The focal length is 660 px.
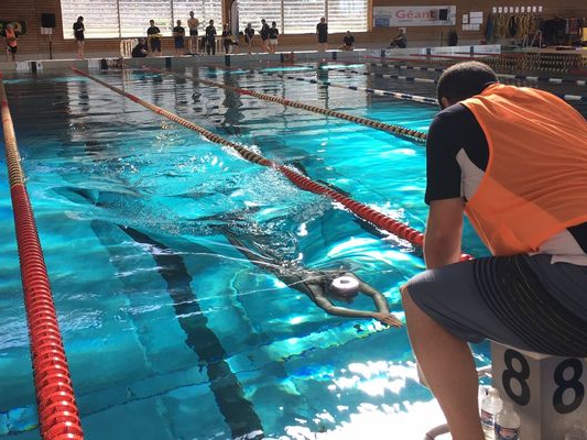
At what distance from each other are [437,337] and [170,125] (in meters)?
7.59

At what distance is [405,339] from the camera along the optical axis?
2.83 m

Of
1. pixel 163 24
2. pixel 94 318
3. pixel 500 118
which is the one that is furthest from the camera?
pixel 163 24

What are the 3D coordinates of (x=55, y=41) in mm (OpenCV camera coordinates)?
(-8873, -6676, 24413)

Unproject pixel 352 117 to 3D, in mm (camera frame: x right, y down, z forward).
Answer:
(783, -1357, 8706)

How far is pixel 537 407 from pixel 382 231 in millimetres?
2664

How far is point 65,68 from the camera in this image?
21.8 metres

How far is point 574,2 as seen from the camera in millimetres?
31835

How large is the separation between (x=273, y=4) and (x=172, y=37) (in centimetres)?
481

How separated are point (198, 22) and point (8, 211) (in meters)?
21.9

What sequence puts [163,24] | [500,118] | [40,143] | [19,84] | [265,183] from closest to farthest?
[500,118] < [265,183] < [40,143] < [19,84] < [163,24]

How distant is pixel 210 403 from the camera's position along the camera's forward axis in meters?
2.38

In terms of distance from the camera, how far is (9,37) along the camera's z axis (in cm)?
2106

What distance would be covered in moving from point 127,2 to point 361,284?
2507 cm

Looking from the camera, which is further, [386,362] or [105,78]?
[105,78]

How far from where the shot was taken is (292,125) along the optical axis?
28.6ft

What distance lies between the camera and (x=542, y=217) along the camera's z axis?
5.14 feet

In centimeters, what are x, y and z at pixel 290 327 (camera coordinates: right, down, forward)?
(-2, 49, 302)

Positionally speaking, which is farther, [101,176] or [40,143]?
[40,143]

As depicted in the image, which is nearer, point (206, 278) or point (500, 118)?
point (500, 118)

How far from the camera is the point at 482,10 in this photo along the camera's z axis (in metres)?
30.7

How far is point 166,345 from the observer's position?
2.86 metres

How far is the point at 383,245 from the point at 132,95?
32.6ft
